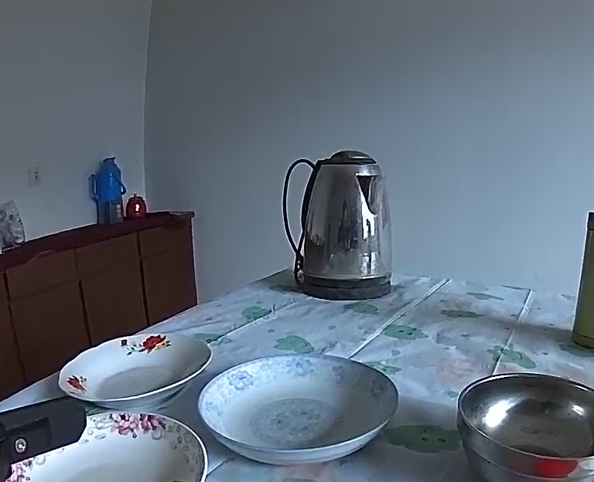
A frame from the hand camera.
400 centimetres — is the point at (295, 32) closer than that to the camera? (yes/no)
yes
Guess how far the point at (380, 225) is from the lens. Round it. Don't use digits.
eighty-two centimetres
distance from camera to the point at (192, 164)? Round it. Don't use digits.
two hundred seventy-six centimetres
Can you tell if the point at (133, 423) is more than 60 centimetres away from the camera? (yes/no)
no
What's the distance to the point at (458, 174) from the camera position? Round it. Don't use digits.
one hundred ninety-five centimetres
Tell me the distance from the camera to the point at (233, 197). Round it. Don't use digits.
two hundred sixty-two centimetres
